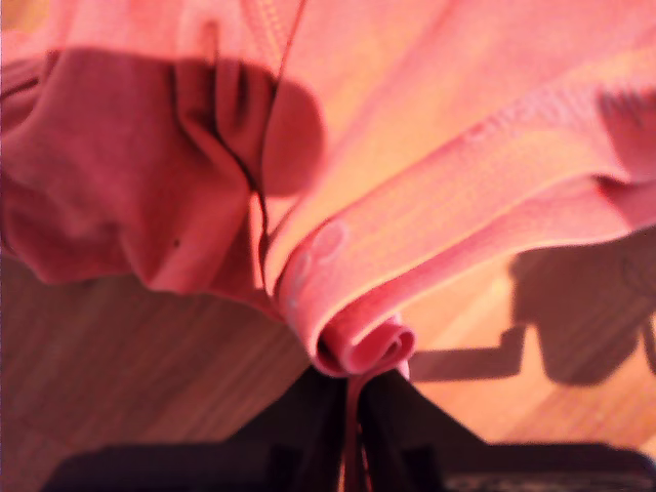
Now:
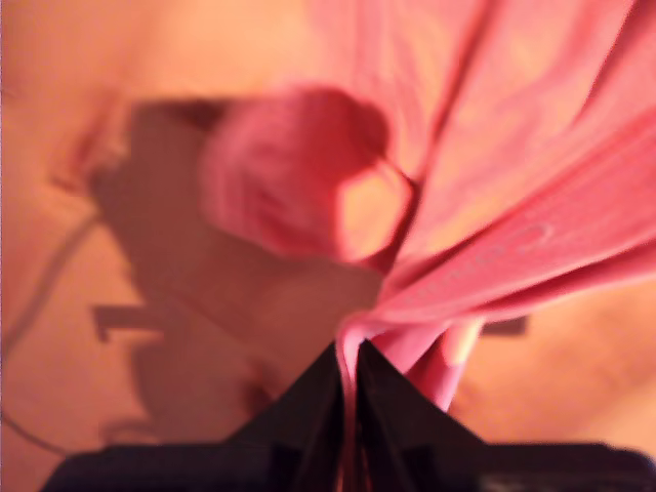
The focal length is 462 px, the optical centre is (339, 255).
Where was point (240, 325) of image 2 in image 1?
hidden
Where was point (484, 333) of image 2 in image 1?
hidden
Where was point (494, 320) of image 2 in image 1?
hidden
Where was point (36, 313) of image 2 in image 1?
out of view
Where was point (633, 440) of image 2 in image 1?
out of view
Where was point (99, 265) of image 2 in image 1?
out of view
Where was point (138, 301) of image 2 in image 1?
out of view
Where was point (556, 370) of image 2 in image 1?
hidden
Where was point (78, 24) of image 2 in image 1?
out of view
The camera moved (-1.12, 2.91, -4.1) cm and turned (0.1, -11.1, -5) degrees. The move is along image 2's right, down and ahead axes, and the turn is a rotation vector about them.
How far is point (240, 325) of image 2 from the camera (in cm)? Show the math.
Match in image 1: hidden, so can't triangulate
Depth by eye: about 20.7 cm
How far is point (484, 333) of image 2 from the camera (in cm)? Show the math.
Match in image 1: hidden, so can't triangulate
Depth by eye: about 18.9 cm
